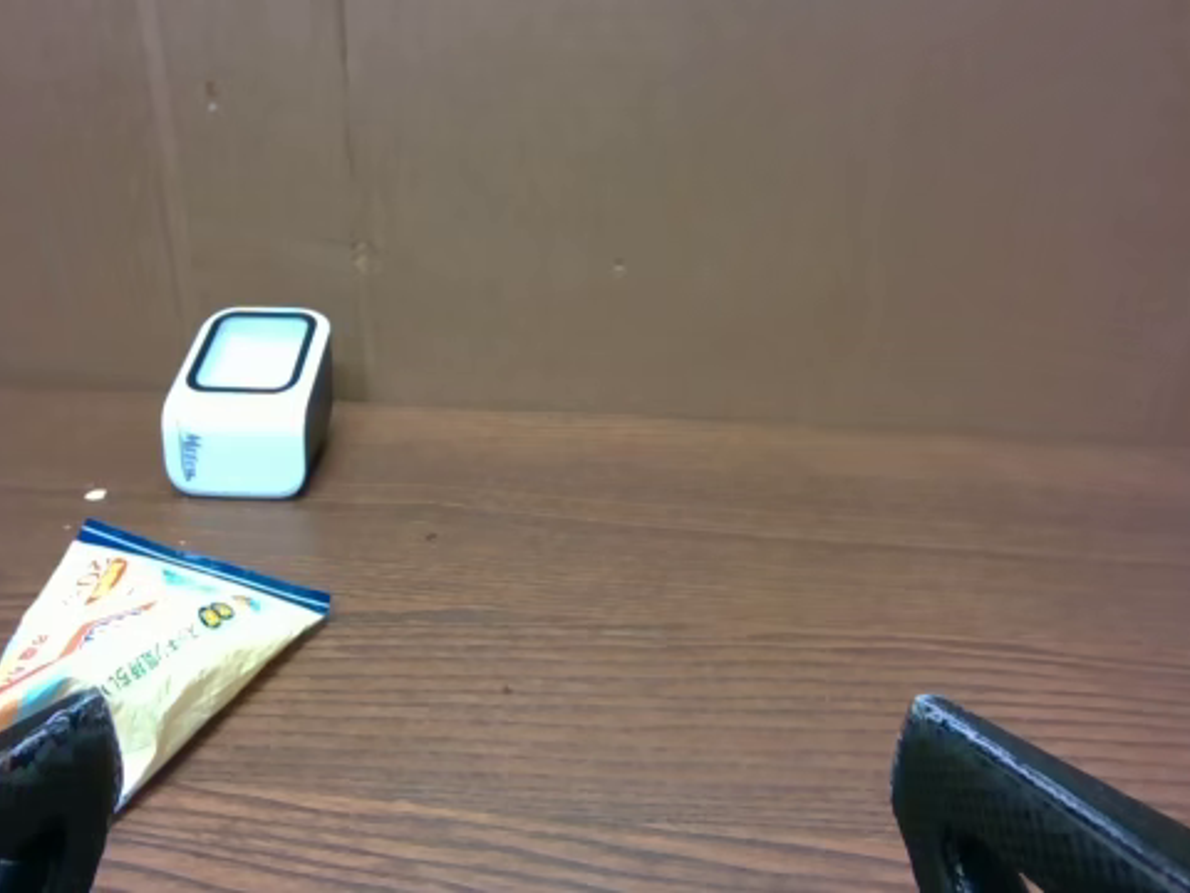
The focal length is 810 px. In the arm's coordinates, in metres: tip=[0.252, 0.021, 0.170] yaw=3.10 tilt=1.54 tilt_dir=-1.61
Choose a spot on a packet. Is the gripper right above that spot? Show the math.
Packet: pixel (157, 623)
Spot straight below the gripper: below the picture
Error right in the picture ≈ -0.138 m
Error up in the picture ≈ 0.185 m
Picture right, in the arm's axes = (cos(yaw), sin(yaw)) = (cos(3.10), sin(3.10)) = (-0.999, 0.042)
Picture up, in the arm's axes = (-sin(yaw), cos(yaw)) = (-0.042, -0.999)
Move = error right · picture right + error up · picture up = -0.138 · (-0.999, 0.042) + 0.185 · (-0.042, -0.999) = (0.130, -0.191) m
Target = tip + move = (0.252, 0.021) + (0.130, -0.191) = (0.382, -0.170) m
Distance to move = √(0.130² + (-0.191)²) = 0.231 m
Lined up (within 0.02 m)? 0.231 ≥ 0.02, so no
